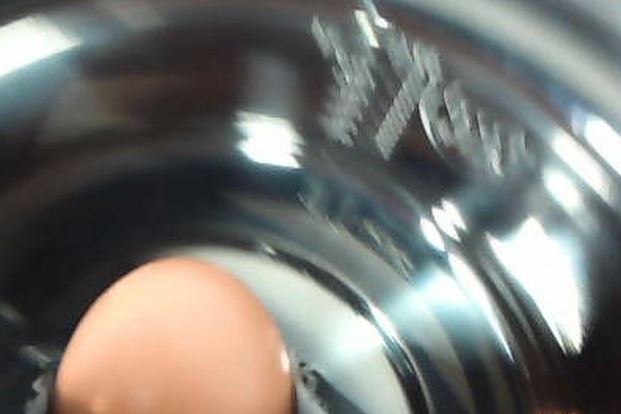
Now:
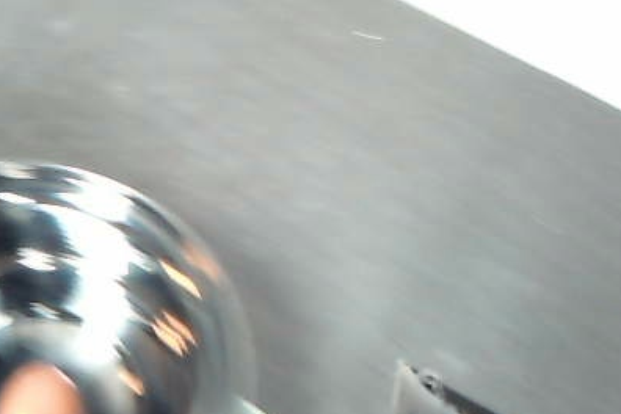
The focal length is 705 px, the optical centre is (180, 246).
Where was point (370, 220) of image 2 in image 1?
out of view
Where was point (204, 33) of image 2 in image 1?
out of view
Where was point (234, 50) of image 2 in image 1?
out of view
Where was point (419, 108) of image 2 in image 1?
out of view
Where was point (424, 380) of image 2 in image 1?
on the gripper
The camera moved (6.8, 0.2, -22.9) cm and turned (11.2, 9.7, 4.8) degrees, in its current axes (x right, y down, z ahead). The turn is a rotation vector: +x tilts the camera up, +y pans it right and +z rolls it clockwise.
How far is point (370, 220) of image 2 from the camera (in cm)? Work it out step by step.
Match in image 1: out of view, so can't triangulate
Depth by eye ≈ 52.7 cm
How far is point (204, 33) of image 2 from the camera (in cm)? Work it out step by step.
Match in image 1: out of view, so can't triangulate
Depth by eye ≈ 59.5 cm
